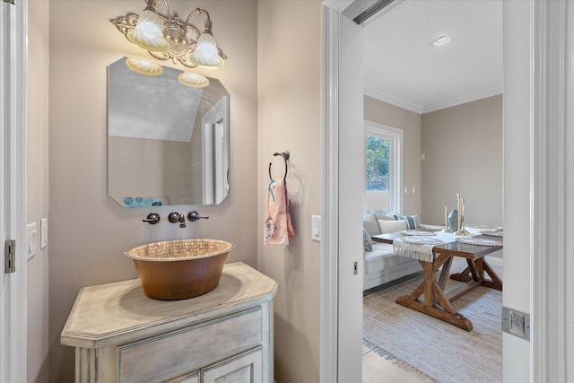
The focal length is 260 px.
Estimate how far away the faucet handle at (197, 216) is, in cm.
153.7
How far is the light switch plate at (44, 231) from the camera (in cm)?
110.5
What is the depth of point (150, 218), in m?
1.424
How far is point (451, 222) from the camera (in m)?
3.336
